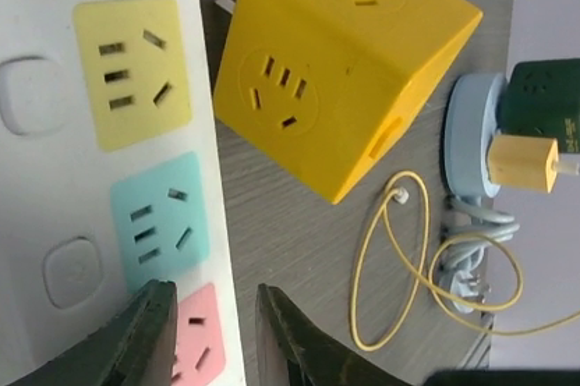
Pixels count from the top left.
Suppose someone pokes the socket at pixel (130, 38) so it slides left in the picture; does it go away from the centre or toward the centre of the frame?
Options: away from the centre | toward the centre
Answer:
away from the centre
Does nudging the yellow cube adaptor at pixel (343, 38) toward the left edge of the picture mean closing in on the socket sideways?
Options: yes | no
Answer:
yes
If a cord tied at the lens exactly reached the socket, would it be too short for the dark green adapter?
Options: no | yes
Answer:
yes
Suppose you skip the yellow plug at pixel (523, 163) except when it is farther from the camera than the yellow cube adaptor. Do you skip the yellow plug?
Options: yes | no
Answer:
no
If someone denied that the yellow plug is nearer the camera than the socket, would they be right or wrong?
Options: right | wrong
Answer:
right
Is this statement true or false: the yellow plug is not to the right of the yellow cube adaptor?
Options: true | false
Answer:
false
